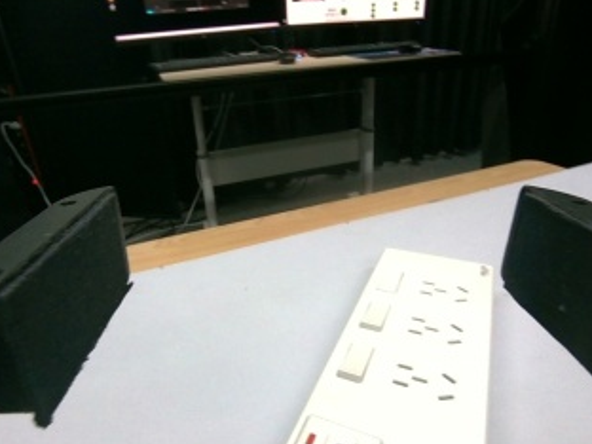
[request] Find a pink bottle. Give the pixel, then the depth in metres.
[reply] no pink bottle visible
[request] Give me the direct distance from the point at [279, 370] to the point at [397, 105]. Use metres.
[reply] 2.61
